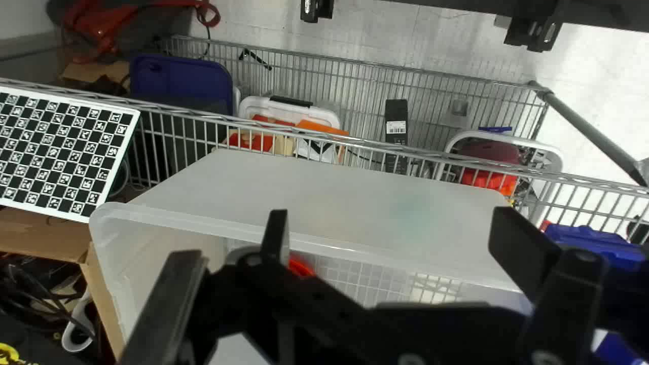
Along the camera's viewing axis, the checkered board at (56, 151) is 60.1 cm out.
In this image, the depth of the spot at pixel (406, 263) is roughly 34.8 cm.
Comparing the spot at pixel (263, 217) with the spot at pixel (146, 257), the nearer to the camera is the spot at pixel (263, 217).
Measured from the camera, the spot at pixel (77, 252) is 52.7 cm away.
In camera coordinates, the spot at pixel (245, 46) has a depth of 107.0 cm.
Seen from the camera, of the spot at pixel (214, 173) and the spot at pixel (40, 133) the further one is the spot at pixel (40, 133).
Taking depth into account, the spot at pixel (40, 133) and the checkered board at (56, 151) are 5.0 cm apart.
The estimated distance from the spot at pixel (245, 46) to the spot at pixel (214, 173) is 67.4 cm.
